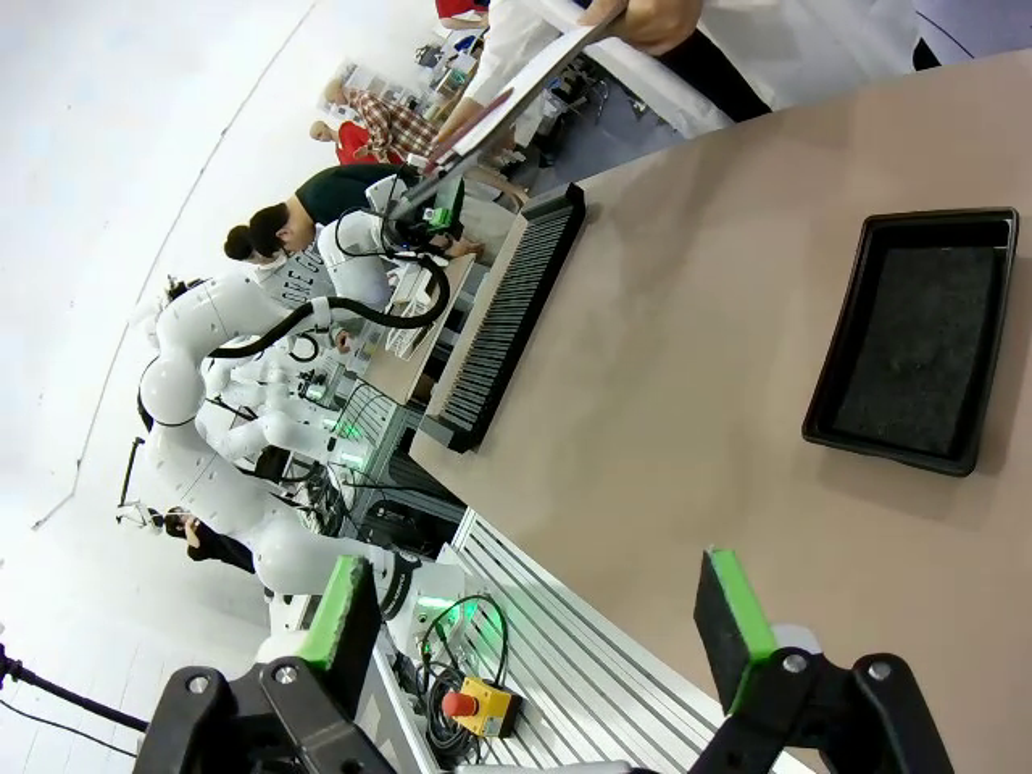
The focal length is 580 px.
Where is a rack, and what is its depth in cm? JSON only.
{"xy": [508, 315], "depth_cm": 97.2}
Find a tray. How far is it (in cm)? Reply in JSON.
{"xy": [839, 389], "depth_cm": 37.8}
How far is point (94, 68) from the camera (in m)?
3.626
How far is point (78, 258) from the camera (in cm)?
397.9
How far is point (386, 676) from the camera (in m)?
1.090
